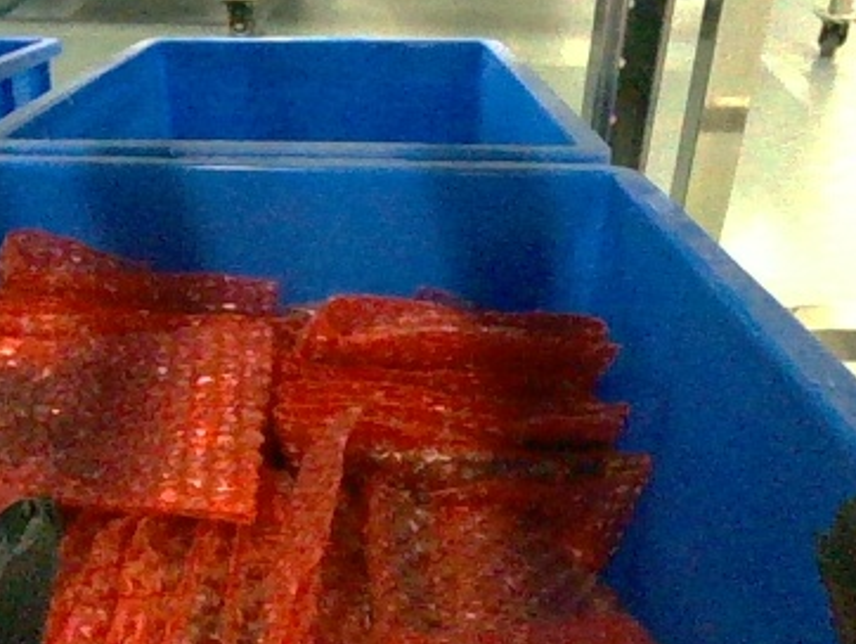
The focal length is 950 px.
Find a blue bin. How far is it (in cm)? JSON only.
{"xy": [178, 98], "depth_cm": 92.3}
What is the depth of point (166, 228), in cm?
49.4
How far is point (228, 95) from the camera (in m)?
0.927
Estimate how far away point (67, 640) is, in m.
0.271
